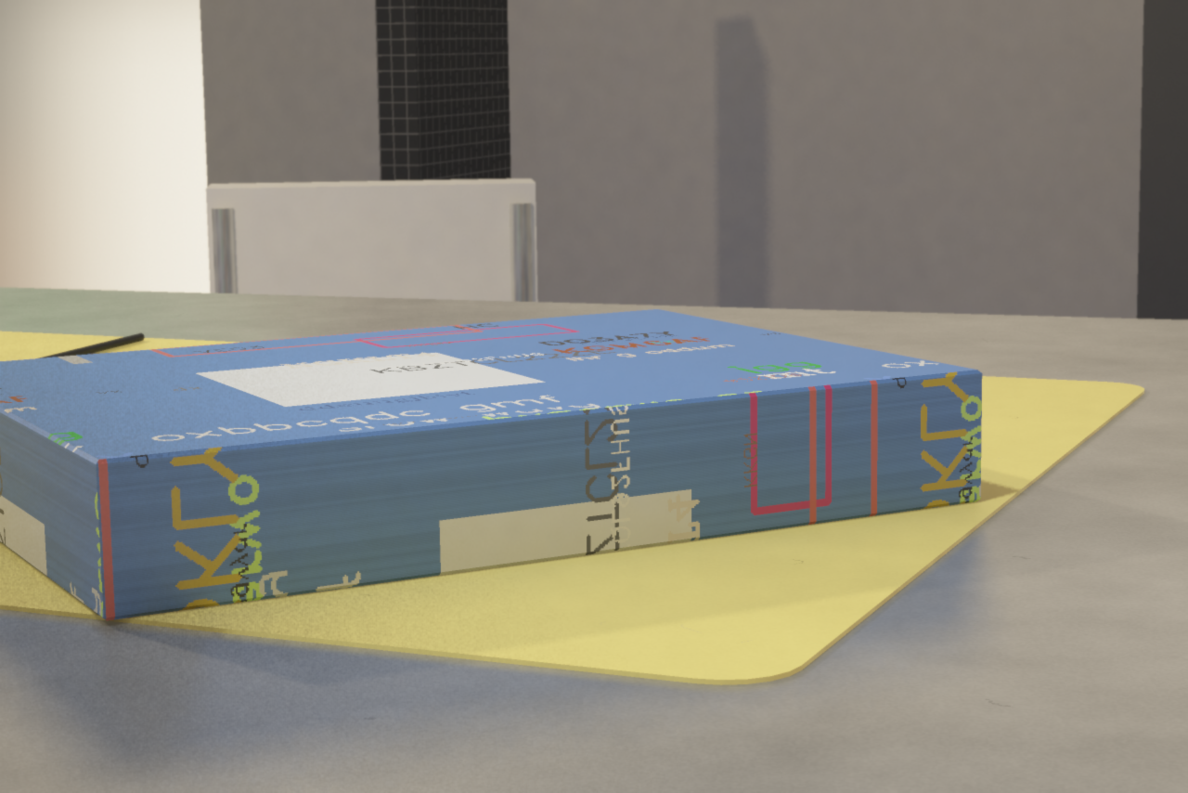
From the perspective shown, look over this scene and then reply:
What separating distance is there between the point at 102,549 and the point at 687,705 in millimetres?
126

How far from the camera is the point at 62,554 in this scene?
18.08 inches

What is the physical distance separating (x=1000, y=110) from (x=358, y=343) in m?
4.042

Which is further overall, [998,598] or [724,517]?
[724,517]

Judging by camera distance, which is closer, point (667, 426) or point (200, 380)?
point (667, 426)

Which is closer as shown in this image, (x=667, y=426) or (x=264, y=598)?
(x=264, y=598)

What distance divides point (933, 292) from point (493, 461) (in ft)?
13.999

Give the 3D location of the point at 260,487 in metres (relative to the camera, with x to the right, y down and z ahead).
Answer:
(-0.067, 0.018, 0.448)

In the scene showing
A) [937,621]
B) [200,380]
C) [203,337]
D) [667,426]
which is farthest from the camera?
[203,337]

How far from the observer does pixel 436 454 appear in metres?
0.466

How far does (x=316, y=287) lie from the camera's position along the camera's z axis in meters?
2.886

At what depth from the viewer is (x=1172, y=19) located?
12.402 ft

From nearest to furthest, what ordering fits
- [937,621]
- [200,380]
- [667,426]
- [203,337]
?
[937,621] → [667,426] → [200,380] → [203,337]

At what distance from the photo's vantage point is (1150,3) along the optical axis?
12.431 feet

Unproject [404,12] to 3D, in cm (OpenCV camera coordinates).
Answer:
(-29.6, -59.9, 350.8)

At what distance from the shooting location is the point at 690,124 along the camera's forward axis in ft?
16.643

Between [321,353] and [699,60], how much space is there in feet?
14.843

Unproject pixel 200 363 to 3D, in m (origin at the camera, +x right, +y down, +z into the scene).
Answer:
(-0.099, -0.008, 0.562)

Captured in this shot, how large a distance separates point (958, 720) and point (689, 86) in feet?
15.598

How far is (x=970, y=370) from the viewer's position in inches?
20.89

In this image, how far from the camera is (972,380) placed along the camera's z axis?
0.530 meters

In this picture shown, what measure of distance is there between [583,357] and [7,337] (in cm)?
38.6

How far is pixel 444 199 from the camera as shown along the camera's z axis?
2.873 m
